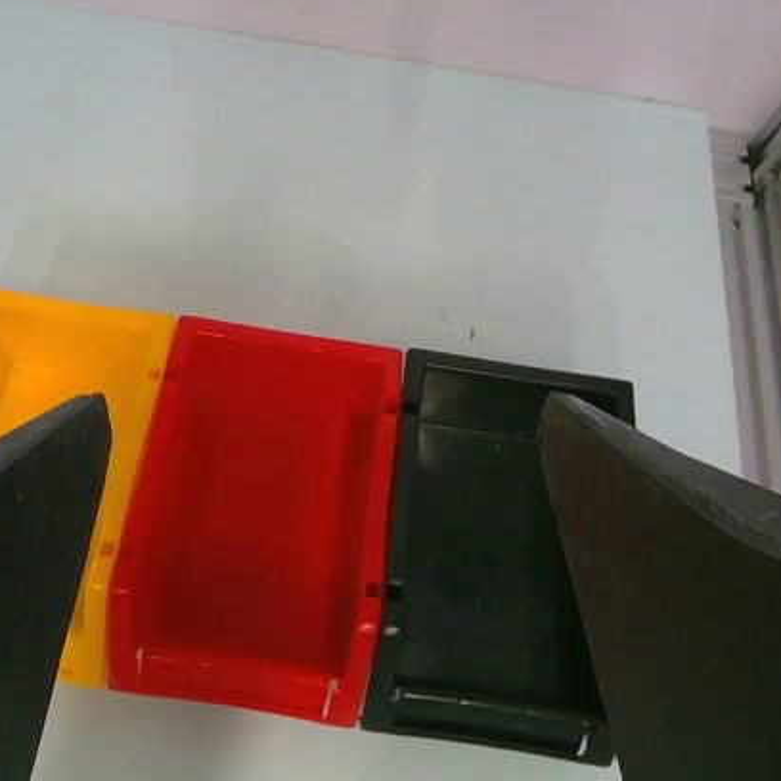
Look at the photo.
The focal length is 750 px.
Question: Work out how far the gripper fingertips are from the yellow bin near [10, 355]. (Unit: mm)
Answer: 345 mm

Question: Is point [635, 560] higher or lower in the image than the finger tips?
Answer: Lower

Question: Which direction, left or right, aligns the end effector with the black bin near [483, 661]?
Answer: Right

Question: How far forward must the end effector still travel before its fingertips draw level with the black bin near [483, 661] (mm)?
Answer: 28 mm

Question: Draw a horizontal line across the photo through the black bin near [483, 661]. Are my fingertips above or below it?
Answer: Above

